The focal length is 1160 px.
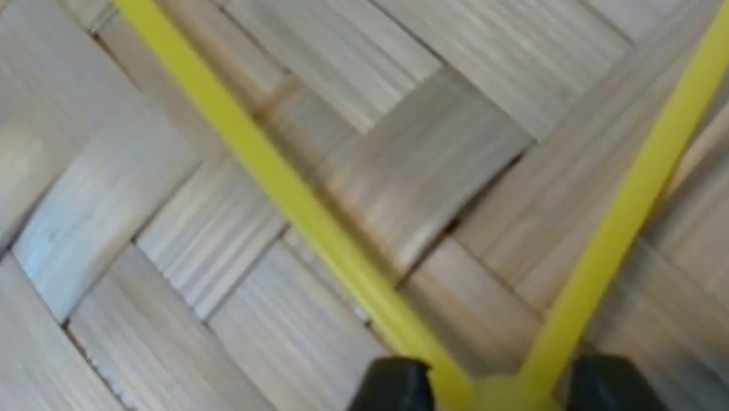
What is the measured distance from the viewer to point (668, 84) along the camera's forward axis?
137 mm

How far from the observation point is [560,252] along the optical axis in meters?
0.13

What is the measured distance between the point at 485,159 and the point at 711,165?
0.088 ft

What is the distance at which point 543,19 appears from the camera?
14.4cm

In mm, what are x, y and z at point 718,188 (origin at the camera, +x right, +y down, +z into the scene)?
(40, -2, 130)

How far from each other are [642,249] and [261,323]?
0.05 meters

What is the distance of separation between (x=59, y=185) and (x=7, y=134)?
1.1cm

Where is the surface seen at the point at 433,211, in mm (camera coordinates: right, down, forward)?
(8, 1, 140)

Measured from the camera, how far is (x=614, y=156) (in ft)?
0.44

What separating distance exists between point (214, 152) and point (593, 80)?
4.9 centimetres

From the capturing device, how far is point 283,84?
15.1 centimetres

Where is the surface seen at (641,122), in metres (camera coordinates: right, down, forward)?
(0.033, -0.010, 0.136)

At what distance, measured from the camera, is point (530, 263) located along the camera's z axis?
0.13 meters

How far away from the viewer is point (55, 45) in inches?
6.38

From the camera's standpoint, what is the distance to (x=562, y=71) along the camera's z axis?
0.464ft

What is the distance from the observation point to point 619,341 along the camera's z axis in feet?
0.41

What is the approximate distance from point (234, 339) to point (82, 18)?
0.05 m
